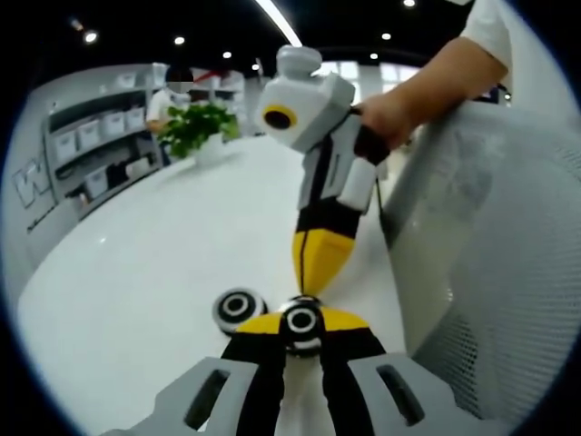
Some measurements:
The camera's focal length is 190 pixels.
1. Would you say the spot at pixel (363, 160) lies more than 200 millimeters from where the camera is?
no
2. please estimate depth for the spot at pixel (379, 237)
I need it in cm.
The depth is 22.0 centimeters.
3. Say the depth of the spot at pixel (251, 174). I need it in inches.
I'd estimate 20.0 inches.
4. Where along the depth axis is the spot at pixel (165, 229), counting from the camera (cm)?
29.7 centimeters, roughly.
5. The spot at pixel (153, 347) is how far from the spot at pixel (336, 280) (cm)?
About 18.7 centimeters.
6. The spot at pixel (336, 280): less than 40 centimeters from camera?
yes
